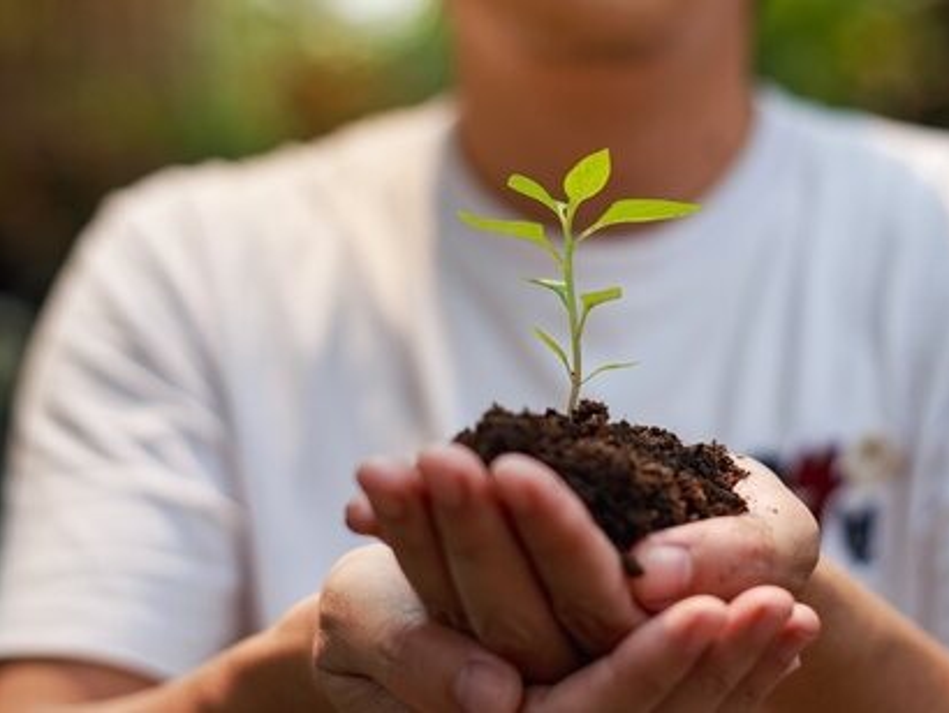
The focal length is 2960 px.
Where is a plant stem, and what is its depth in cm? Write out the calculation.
Pixel: (572, 311)
Edges: (568, 211), (570, 417)
Span in the image = √((570 - 568)² + (417 - 211)²) = 206 px
Actual span ≈ 7.4 cm
Distance from the camera = focal length · actual span / span in the image = 2960 · 7.4 / 206 = 106.3 cm
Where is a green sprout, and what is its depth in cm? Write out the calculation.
Pixel: (565, 251)
Edges: (568, 413), (582, 158)
Span in the image = √((582 - 568)² + (413 - 158)²) = 255 px
Actual span ≈ 9.1 cm
Distance from the camera = focal length · actual span / span in the image = 2960 · 9.1 / 255 = 105.6 cm
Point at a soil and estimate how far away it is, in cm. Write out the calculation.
Pixel: (616, 468)
Edges: (464, 431), (744, 508)
Span in the image = √((744 - 464)² + (508 - 431)²) = 290 px
Actual span ≈ 9.7 cm
Distance from the camera = focal length · actual span / span in the image = 2960 · 9.7 / 290 = 99.0 cm
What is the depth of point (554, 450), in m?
0.982
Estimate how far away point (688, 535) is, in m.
0.974
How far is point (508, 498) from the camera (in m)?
0.936
